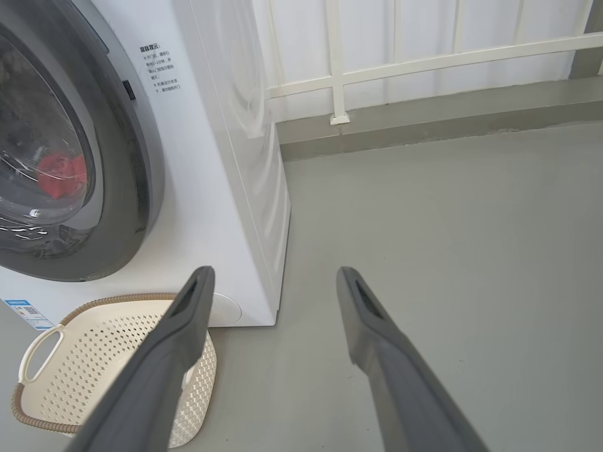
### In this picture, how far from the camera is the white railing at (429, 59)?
approx. 1217 millimetres

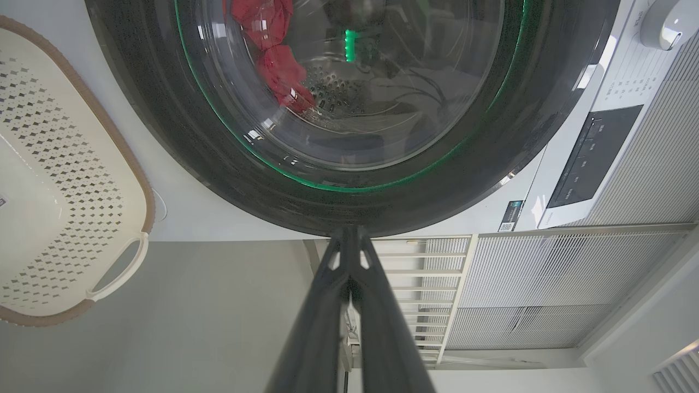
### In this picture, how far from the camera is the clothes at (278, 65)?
approx. 355 millimetres

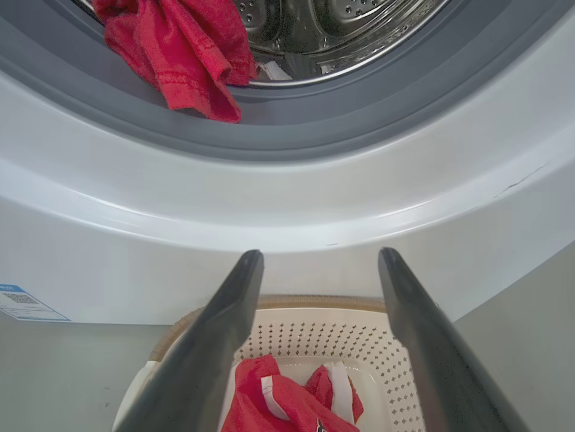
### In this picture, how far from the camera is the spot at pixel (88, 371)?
approx. 380 millimetres

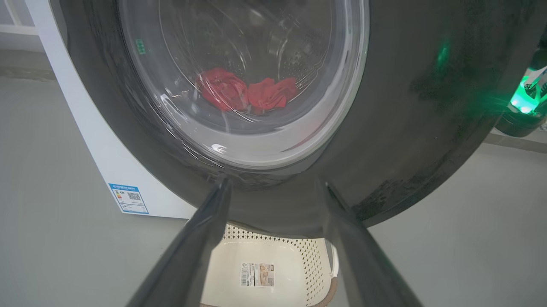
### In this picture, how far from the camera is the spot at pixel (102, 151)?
approx. 413 millimetres

